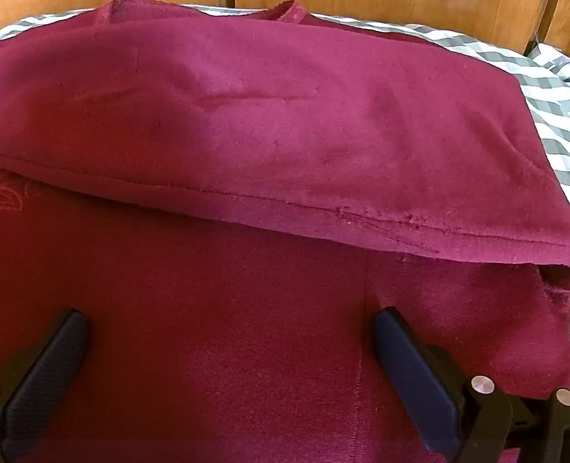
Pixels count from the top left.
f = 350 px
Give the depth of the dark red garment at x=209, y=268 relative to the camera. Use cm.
Estimated at 10.6 cm.
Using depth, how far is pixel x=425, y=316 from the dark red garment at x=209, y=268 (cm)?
approx 7.2 cm
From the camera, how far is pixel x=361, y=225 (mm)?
Approximately 104 mm.
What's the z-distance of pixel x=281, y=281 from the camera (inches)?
It's about 4.2 in away.
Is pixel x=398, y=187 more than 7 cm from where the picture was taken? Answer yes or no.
yes
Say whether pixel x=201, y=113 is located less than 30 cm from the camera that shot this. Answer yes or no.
yes
